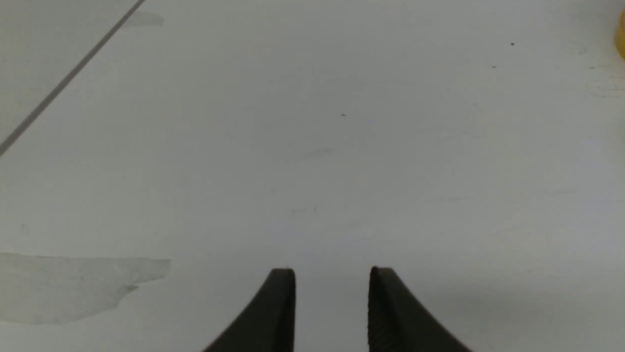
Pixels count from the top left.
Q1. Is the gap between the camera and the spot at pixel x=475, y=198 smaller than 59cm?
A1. Yes

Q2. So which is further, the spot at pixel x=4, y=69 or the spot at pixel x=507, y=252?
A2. The spot at pixel x=4, y=69

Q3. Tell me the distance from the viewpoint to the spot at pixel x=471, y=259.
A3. 25.9cm

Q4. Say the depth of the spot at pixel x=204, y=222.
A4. 29.8cm

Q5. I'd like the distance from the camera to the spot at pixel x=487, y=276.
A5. 25.0cm

